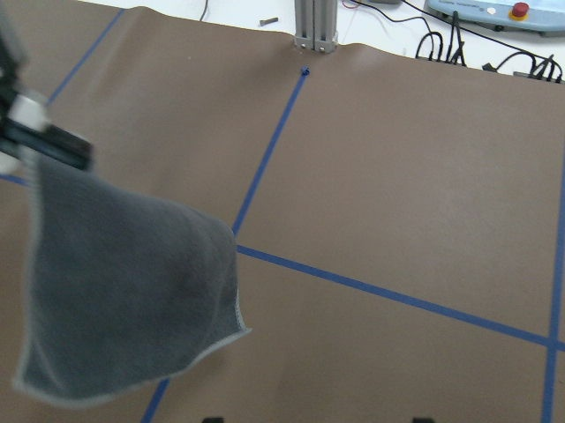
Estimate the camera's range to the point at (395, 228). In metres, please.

0.525 m

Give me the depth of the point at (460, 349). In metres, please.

0.452 m

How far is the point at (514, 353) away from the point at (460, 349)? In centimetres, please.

5.7 cm

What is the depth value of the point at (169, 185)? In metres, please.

0.584 m

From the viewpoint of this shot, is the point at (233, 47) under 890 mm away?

yes

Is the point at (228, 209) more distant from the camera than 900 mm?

no

